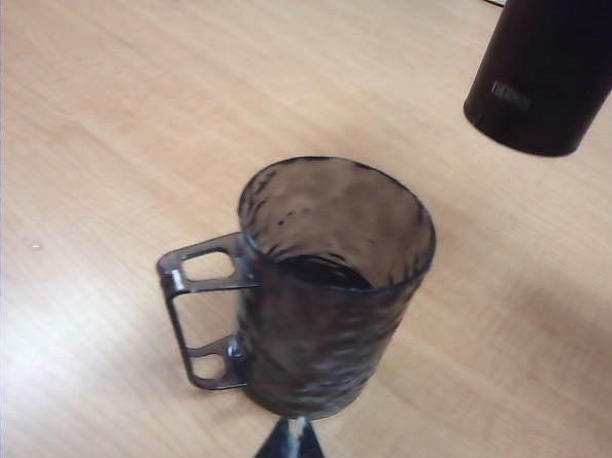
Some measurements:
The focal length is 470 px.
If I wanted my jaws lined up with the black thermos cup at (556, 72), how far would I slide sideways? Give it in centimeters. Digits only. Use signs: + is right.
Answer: +10.2
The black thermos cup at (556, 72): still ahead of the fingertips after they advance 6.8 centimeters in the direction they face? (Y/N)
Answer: Y.
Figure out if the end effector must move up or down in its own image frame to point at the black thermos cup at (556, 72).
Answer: up
